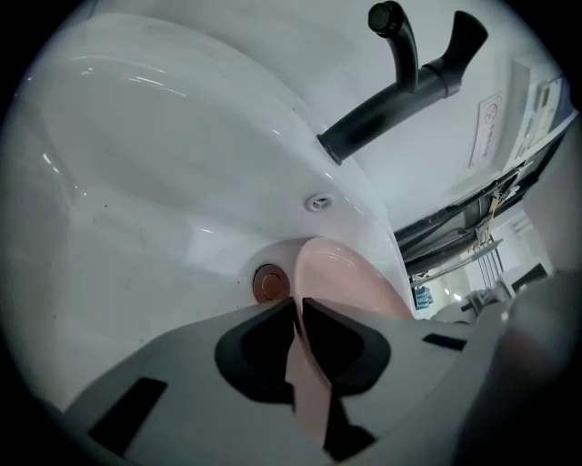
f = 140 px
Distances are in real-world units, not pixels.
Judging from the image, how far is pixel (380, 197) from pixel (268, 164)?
36.0 centimetres.
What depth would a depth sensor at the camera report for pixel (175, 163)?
7.3 centimetres.
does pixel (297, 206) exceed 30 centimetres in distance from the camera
No.
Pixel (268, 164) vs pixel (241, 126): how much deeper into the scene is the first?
2.9 centimetres.
